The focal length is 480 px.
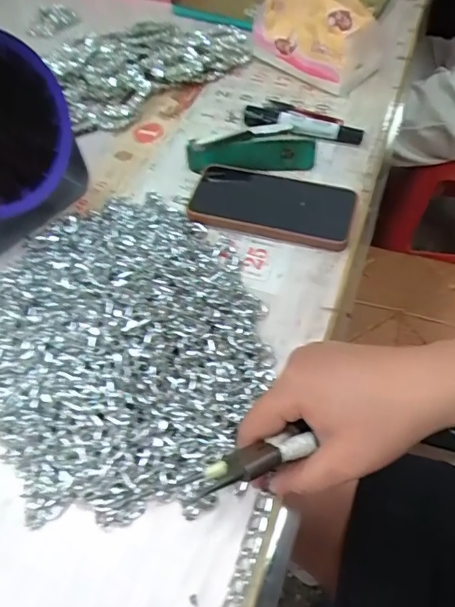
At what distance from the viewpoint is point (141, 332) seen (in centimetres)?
33.4

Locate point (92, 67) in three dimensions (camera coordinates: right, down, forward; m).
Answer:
(-0.169, -0.294, 0.604)

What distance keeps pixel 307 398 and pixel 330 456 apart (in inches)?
1.38

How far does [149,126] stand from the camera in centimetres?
57.5

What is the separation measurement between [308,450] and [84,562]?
0.523 feet

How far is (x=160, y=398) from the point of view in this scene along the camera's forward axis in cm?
33.0

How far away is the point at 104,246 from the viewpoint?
0.403 meters

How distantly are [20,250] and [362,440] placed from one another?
34.6 cm

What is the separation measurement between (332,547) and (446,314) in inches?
20.25

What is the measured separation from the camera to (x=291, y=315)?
1.336 ft

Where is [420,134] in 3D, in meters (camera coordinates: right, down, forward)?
(0.386, -0.339, 0.971)

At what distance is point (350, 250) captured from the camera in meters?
0.441

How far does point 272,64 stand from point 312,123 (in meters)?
0.146

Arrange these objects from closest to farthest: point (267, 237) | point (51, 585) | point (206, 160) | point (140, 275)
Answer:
point (51, 585), point (140, 275), point (267, 237), point (206, 160)

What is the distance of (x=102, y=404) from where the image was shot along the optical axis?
314mm

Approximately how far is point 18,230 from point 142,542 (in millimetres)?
318

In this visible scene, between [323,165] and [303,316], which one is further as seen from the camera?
[323,165]

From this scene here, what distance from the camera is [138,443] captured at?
314 mm

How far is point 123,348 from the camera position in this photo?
0.327m

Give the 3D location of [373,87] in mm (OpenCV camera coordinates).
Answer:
(184, -271, 609)

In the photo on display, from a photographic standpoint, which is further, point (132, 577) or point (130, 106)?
point (130, 106)

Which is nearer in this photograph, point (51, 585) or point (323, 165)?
point (51, 585)

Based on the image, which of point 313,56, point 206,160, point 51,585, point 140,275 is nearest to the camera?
point 51,585
